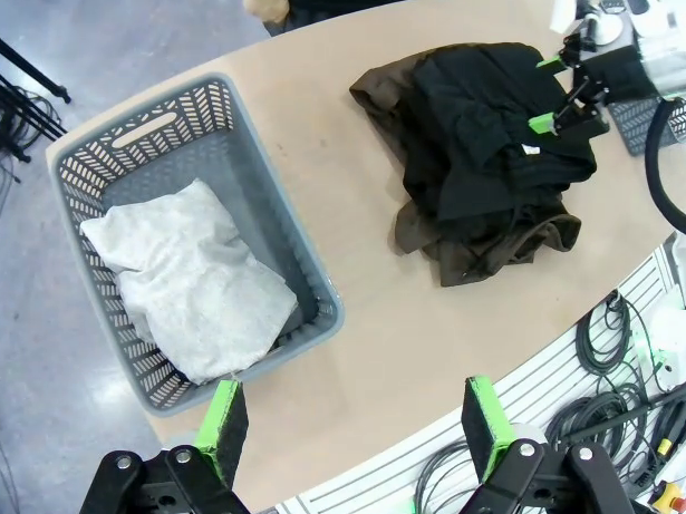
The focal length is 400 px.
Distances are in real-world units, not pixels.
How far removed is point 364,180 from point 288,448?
1.212ft

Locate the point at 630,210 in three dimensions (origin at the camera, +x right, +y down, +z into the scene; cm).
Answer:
(53.3, -8.8, 61.1)

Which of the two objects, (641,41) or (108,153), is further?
(108,153)

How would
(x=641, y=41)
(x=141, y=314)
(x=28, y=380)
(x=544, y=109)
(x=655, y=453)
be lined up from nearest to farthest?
(x=641, y=41) → (x=141, y=314) → (x=544, y=109) → (x=655, y=453) → (x=28, y=380)

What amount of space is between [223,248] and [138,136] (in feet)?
0.581

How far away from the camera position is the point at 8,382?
1156mm

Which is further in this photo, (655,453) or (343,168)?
(655,453)

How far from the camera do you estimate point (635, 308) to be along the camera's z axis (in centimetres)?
72.5

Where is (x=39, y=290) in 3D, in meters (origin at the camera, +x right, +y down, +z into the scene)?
(-1.146, 0.125, 1.217)

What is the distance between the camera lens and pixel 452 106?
1.414 ft

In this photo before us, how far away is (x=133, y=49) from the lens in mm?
1364

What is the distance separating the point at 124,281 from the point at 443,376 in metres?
0.414

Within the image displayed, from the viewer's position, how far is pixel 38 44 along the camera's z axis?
4.237ft

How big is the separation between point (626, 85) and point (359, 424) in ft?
1.656

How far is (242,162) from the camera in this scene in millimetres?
504

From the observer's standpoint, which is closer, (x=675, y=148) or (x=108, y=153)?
(x=108, y=153)

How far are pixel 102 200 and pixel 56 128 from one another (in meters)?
1.000

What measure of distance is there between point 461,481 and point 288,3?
966 millimetres

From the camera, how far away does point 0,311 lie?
1.178 metres

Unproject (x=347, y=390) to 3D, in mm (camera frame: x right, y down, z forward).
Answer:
(6, 172, 501)

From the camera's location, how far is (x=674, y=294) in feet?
2.534

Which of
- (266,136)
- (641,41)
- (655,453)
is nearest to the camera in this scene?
(641,41)

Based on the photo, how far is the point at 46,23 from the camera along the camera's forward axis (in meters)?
1.304
